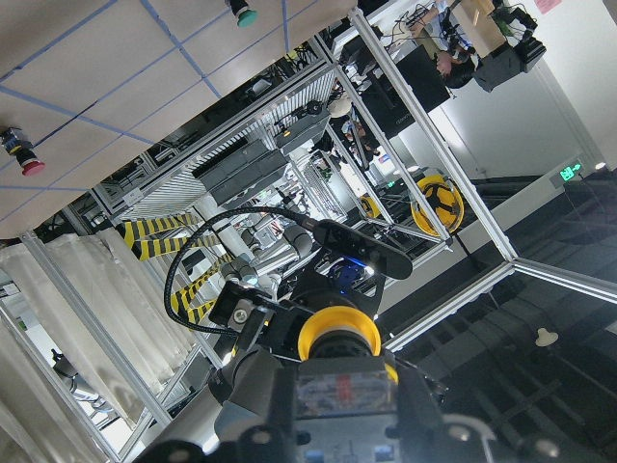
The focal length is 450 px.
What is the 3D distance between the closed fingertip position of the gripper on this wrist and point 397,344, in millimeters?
1310

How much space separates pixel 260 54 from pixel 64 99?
55.6 cm

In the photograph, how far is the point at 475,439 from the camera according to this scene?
0.109 metres

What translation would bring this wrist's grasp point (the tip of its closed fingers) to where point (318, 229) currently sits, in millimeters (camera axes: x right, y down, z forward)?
(-7, -60, 209)

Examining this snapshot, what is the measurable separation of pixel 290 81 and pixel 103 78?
131.0 centimetres

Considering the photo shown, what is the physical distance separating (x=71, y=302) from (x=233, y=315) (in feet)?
4.415

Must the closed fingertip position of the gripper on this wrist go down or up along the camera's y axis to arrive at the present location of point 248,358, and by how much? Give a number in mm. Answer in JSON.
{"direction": "down", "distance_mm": 74}

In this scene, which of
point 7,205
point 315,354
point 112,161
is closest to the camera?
point 315,354

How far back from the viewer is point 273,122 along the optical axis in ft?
7.540

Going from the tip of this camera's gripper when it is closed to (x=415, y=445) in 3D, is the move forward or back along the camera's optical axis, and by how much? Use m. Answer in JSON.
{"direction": "back", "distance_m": 0.033}

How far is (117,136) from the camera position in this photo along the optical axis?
1.097 metres

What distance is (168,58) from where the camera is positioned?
0.876 m

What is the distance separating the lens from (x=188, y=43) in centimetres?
87.6

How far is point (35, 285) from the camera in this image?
2085 mm

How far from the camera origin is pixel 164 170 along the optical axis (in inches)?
78.50

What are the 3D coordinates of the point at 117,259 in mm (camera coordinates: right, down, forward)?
(-1163, 174, 2650)

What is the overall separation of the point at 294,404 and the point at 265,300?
0.469ft

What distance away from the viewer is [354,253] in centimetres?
36.1

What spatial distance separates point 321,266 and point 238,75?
39.03 inches

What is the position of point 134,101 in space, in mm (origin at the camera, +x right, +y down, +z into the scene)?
(-387, -280, 968)

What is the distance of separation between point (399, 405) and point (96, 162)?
4.035 feet

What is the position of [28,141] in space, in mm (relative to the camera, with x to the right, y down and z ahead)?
(-515, -162, 805)

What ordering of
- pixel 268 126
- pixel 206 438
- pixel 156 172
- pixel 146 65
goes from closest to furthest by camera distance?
pixel 206 438
pixel 146 65
pixel 156 172
pixel 268 126

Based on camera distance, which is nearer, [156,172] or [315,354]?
[315,354]

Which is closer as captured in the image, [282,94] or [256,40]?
[256,40]

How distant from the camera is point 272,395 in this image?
137 millimetres

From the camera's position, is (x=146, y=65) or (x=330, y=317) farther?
(x=146, y=65)
